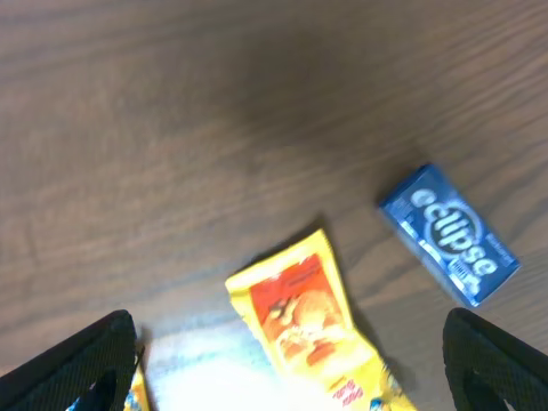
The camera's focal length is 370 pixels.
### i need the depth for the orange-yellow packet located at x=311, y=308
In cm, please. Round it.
~20 cm.

